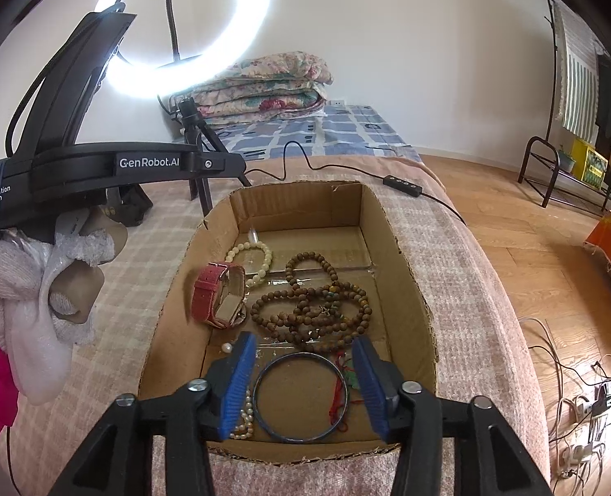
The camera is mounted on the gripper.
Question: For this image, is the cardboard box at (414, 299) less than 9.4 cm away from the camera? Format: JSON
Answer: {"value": false}

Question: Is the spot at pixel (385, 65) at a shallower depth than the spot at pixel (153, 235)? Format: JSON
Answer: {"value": false}

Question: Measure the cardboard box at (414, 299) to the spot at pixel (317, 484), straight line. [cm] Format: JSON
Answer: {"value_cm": 14.3}

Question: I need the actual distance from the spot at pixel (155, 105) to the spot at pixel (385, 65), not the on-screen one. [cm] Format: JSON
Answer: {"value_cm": 127.4}

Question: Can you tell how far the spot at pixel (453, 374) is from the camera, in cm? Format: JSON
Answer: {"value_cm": 16.2}

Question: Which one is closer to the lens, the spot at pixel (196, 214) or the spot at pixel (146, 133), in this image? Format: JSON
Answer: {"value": "spot at pixel (196, 214)"}

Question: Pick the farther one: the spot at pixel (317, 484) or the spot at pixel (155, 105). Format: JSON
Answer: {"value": "spot at pixel (155, 105)"}

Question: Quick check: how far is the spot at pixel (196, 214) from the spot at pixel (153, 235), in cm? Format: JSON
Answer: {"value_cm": 8.1}

